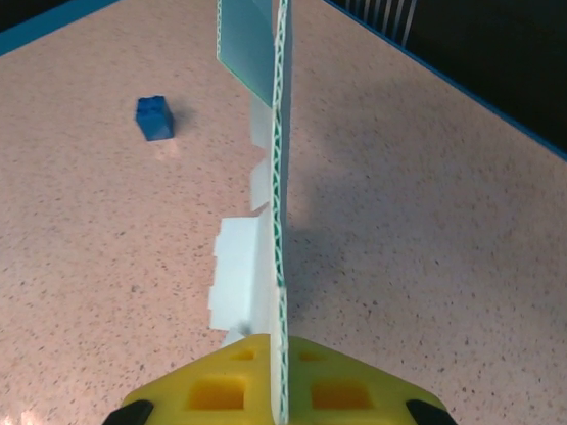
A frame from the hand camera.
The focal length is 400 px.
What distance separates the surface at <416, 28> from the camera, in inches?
19.7 in

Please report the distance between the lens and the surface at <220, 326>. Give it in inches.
13.7 in

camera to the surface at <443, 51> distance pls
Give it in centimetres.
48.9 cm

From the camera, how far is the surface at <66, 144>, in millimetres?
472 mm

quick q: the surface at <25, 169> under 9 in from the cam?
no

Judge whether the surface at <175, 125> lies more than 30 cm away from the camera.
yes

